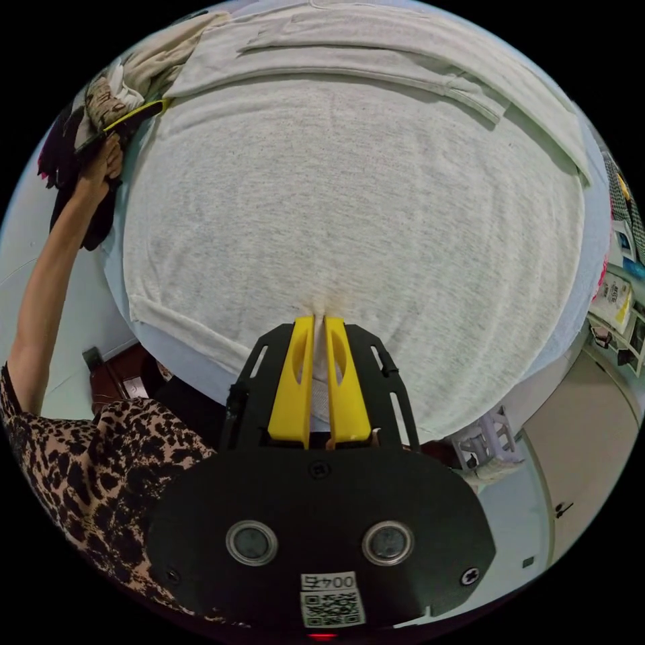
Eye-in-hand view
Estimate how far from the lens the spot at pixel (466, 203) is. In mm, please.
101 mm.
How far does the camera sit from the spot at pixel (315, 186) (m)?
It's 0.126 m away.
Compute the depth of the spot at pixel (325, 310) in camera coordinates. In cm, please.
16.6 cm, roughly.
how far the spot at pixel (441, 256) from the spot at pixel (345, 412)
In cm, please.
Just about 13.6 cm.
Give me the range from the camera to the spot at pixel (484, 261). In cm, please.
The depth is 11.3 cm.
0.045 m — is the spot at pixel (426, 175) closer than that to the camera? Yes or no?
no
